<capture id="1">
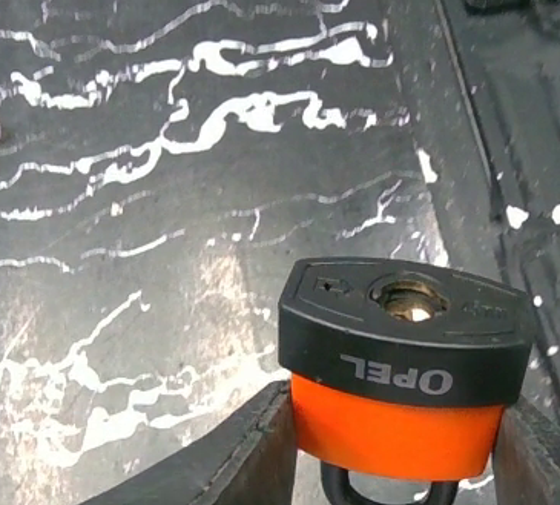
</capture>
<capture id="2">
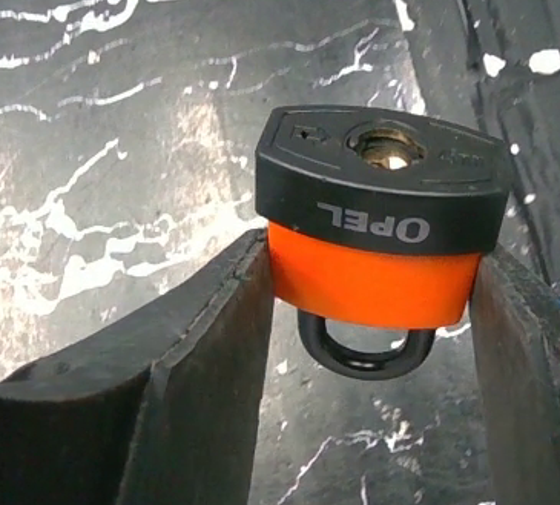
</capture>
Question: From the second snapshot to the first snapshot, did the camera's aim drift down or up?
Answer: up

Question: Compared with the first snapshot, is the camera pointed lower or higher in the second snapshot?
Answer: lower

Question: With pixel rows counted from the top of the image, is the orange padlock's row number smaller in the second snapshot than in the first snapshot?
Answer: yes

